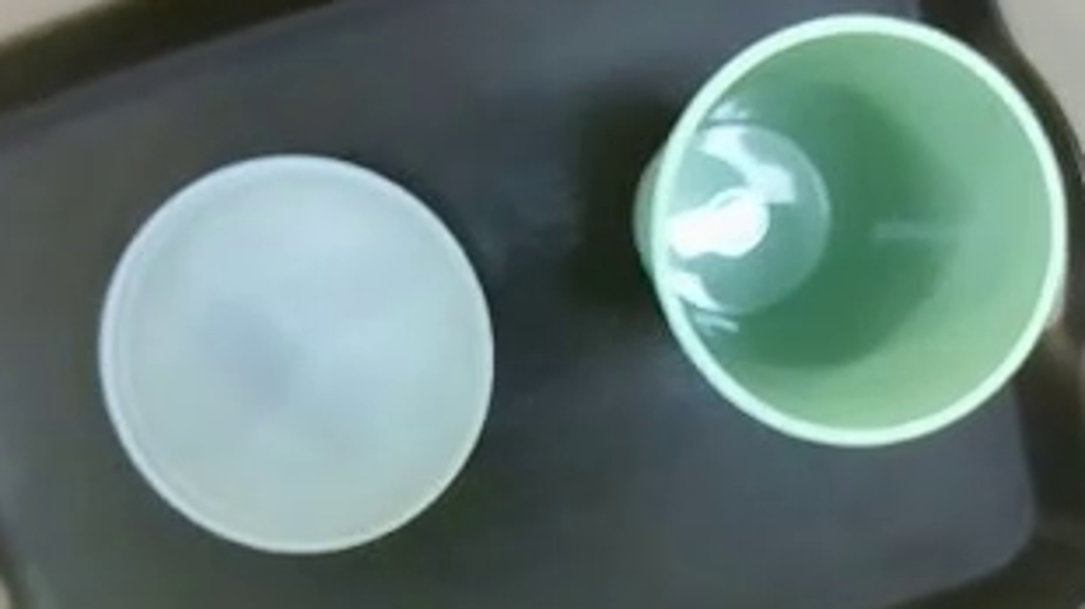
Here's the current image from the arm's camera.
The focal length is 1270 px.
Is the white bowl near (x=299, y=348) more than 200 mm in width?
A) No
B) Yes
A

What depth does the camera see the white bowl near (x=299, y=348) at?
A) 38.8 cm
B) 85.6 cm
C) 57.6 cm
A

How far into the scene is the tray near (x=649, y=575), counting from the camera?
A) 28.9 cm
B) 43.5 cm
B

